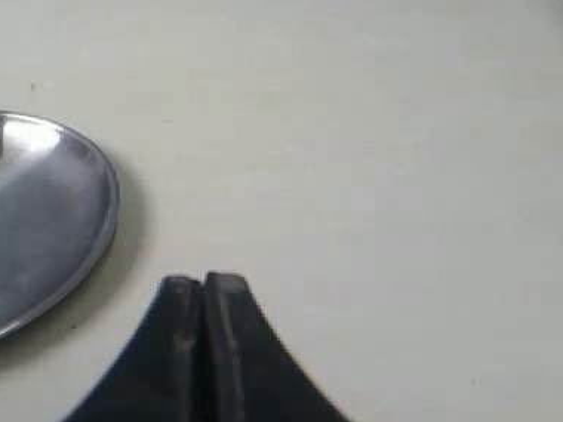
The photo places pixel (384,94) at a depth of 51.6 centimetres.
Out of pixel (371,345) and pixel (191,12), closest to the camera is pixel (371,345).
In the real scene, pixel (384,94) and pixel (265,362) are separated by 44.3 centimetres, point to point.
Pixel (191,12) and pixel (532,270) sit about 35.5 centimetres from each other.
